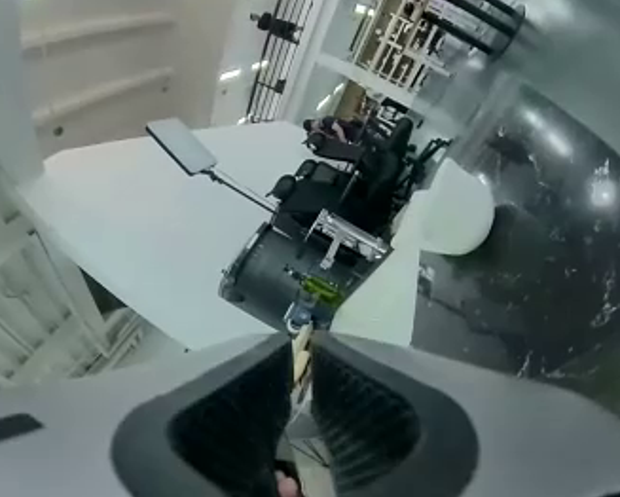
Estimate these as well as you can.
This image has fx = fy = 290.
(1) Which of these two is further from the camera: the point at [251, 80], the point at [344, 150]?
Solution: The point at [251, 80]
(2) From the camera, how far is the point at [71, 38]?
Solution: 3.37 m
(3) In this picture, how far from the camera is the point at [531, 78]?
Solution: 1.31 m
(4) At what distance from the camera does the point at [336, 312] appear?
Solution: 0.91 m
(5) I'm trying to figure out how much farther back the point at [232, 245] is than the point at [164, 285]. Any idea?
Solution: 0.54 m
(6) I'm wondering how far the point at [71, 38] is from the point at [164, 285].
Solution: 5.67 m
